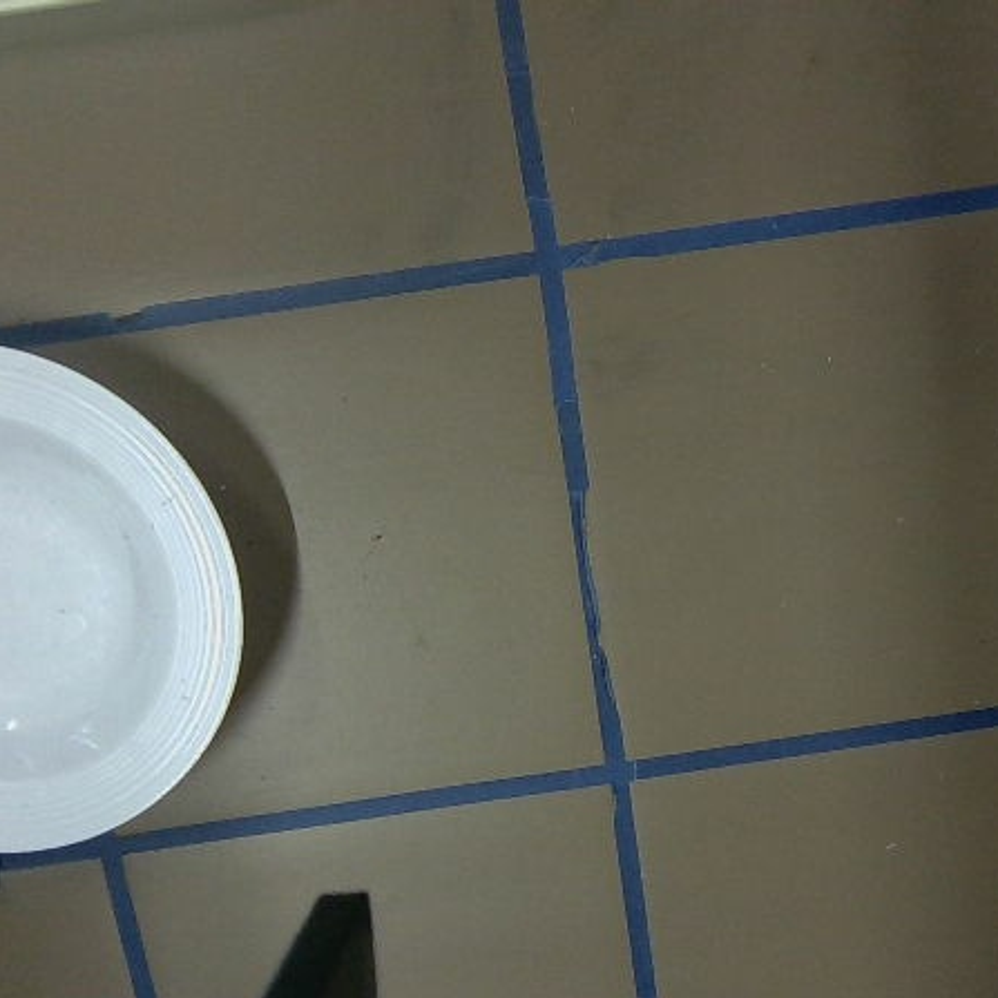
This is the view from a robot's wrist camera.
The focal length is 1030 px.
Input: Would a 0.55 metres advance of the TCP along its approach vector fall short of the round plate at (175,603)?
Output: no
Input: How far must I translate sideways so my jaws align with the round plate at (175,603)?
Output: 0.199 metres left
